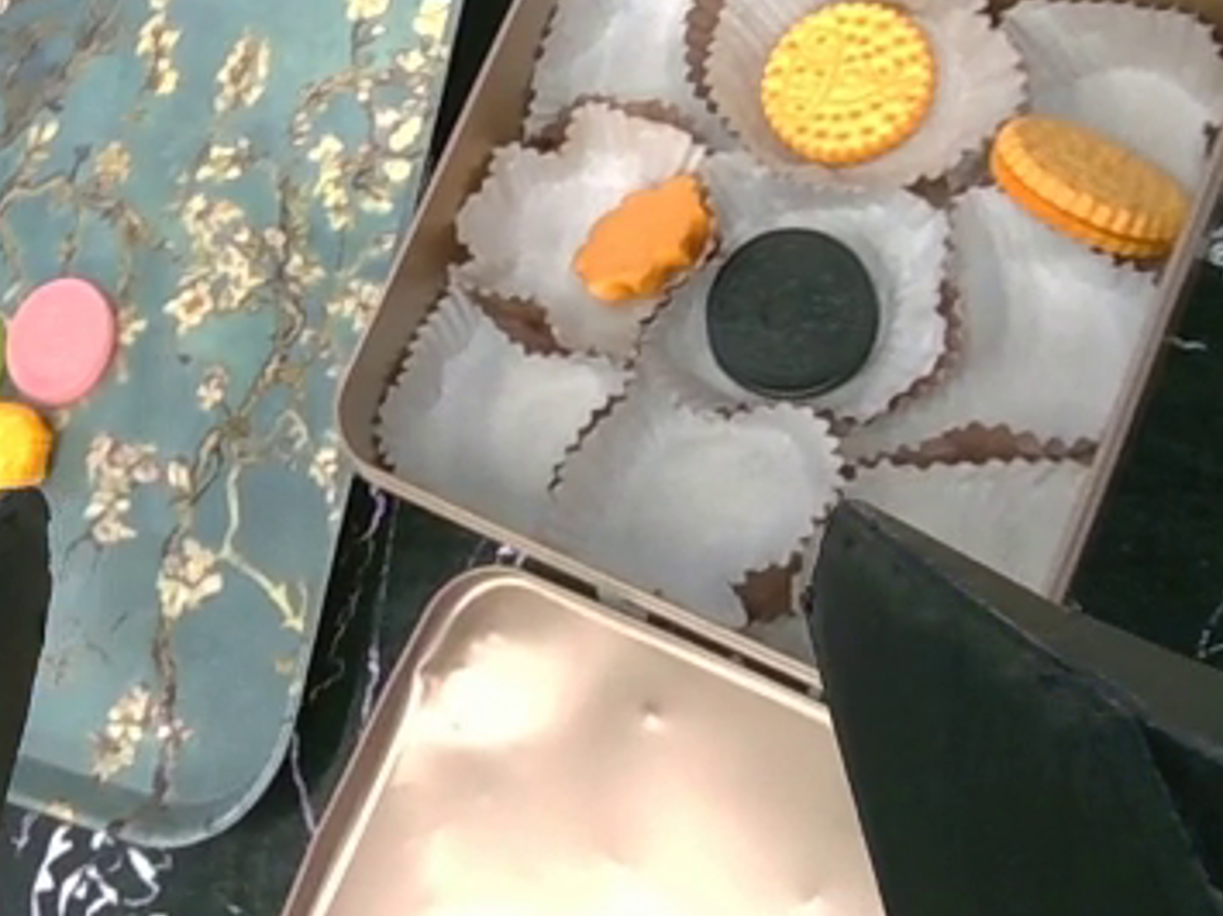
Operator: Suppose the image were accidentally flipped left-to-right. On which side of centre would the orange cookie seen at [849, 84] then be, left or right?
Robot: left
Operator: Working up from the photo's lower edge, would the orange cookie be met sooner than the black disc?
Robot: no
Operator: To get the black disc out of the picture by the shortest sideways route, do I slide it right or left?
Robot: right
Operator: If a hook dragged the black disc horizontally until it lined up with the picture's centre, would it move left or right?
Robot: left
